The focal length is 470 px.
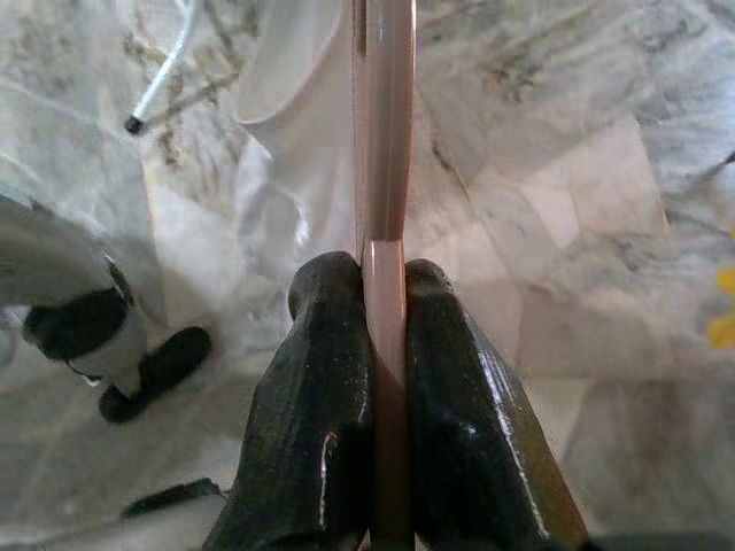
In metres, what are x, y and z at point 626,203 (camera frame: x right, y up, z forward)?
(0.557, 0.145, 1.001)

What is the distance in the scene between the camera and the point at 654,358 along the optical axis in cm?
88.9

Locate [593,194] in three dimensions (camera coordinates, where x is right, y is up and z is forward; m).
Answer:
(0.484, 0.164, 1.001)

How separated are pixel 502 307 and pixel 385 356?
0.853m

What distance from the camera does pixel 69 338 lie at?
43.4cm

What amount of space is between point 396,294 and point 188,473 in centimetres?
74.9

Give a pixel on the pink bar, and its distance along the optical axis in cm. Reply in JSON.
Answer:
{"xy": [384, 172], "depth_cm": 6.9}

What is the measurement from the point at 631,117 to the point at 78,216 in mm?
1213

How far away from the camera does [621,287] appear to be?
0.925 m

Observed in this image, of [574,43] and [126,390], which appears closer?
[126,390]

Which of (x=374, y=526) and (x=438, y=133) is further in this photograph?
(x=438, y=133)

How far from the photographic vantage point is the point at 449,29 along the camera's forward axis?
114.6 cm

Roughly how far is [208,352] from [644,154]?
102.6 centimetres

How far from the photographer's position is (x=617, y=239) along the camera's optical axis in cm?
96.3

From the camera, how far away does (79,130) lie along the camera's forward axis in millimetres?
921

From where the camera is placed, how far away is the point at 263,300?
823mm

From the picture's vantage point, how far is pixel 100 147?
91.0 cm

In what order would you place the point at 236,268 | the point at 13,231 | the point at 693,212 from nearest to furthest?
1. the point at 13,231
2. the point at 236,268
3. the point at 693,212
